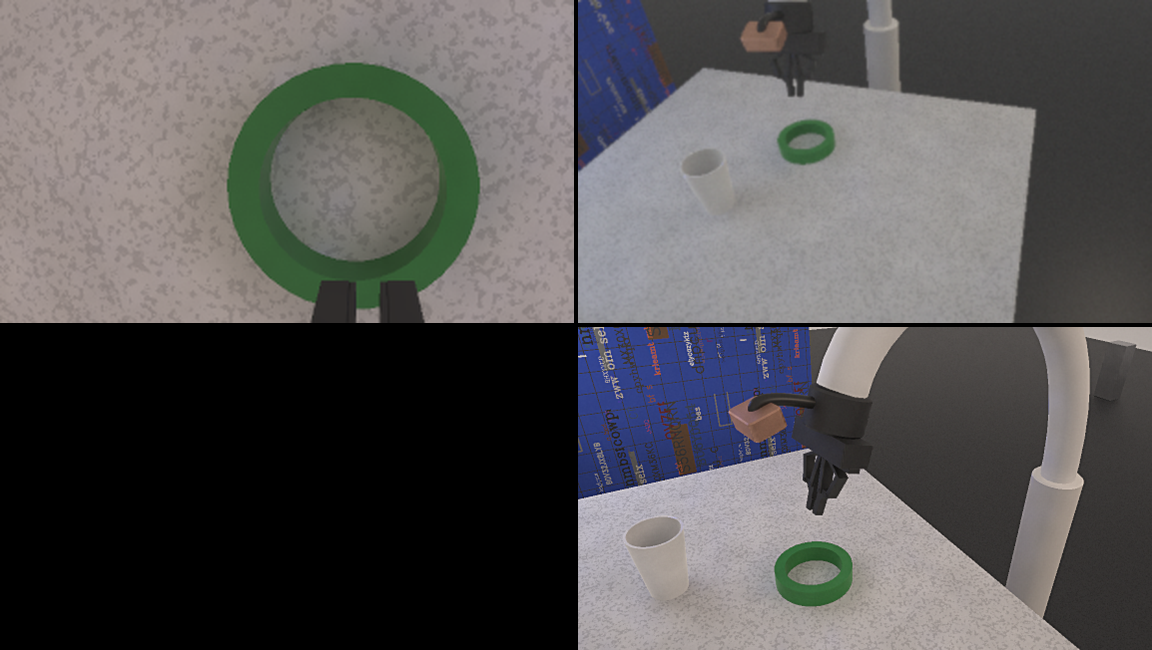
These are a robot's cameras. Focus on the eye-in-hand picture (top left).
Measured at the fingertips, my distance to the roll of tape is nine centimetres.
